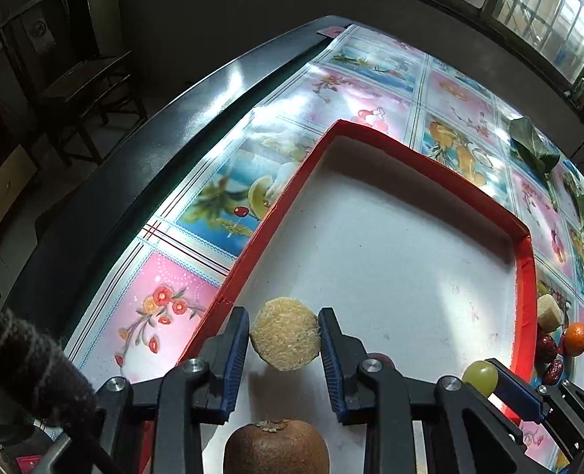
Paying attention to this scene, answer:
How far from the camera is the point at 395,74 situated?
318 mm

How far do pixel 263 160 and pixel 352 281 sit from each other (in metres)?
0.112

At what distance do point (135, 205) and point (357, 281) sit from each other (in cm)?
15.6

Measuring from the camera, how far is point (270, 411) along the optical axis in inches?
4.60

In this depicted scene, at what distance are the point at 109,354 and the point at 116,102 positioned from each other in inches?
67.63

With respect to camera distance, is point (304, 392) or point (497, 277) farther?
point (497, 277)

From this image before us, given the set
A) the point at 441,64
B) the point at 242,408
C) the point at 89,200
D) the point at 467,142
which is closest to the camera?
the point at 242,408

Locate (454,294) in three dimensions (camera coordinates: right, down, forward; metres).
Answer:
(0.116, 0.040, 0.162)

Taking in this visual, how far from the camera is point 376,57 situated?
1.096ft

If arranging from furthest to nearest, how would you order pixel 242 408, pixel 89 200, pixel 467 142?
pixel 467 142 → pixel 89 200 → pixel 242 408

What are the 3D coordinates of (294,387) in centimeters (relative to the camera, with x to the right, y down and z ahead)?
(0.2, 7.8, 12.5)

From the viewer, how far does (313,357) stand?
4.06 inches

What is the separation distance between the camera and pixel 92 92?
776mm

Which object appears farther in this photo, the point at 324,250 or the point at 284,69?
the point at 284,69

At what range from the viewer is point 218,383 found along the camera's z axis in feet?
0.230

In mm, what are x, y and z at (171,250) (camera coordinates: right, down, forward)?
(-75, 8, 156)

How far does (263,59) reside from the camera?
0.913 feet

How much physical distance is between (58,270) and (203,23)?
143.8 centimetres

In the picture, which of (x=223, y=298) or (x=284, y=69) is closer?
(x=223, y=298)

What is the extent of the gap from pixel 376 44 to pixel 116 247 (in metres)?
0.474

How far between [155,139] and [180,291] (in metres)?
0.132

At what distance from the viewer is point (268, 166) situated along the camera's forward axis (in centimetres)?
19.8

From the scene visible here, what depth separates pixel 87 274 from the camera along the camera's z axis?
0.136 m
